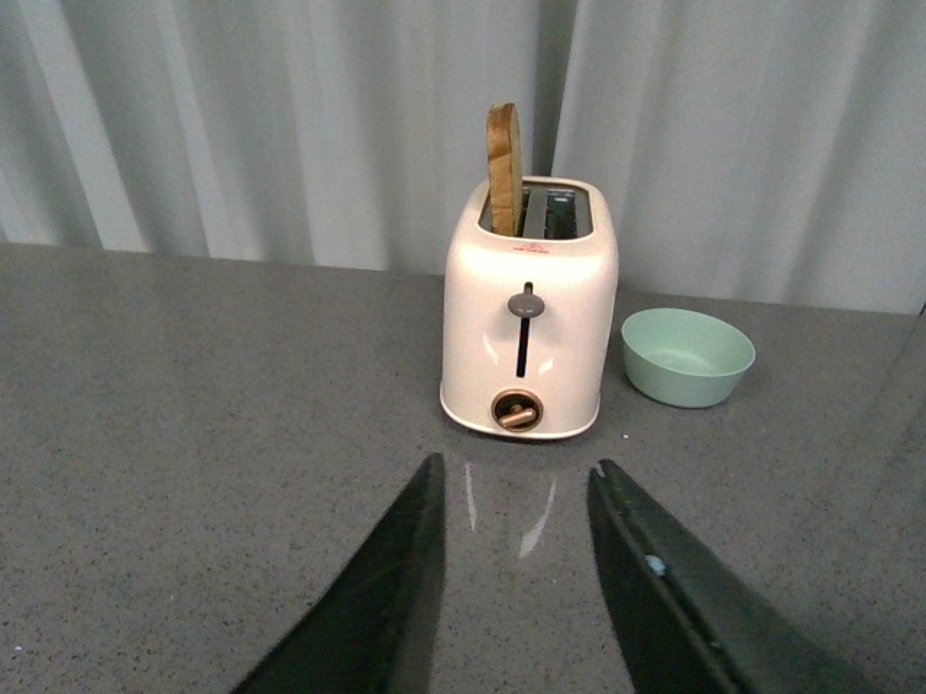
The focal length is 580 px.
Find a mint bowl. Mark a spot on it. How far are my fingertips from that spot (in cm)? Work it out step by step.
Where the fingertips would meet: at (513, 476), depth ≈ 10.2 cm
Mint bowl: at (686, 357), depth ≈ 59.3 cm
Ahead = object depth − fingertip depth = 59.3 − 10.2 = 49.1 cm
Right of the fingertips ≈ 22.2 cm
Down from the fingertips ≈ -1.9 cm
Total distance = √(ahead² + right² + down²) = √(49.1² + 22.2² + (-1.9)²) = 53.9 cm
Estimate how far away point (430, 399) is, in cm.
53.0
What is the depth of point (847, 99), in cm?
59.8
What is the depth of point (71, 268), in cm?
79.0
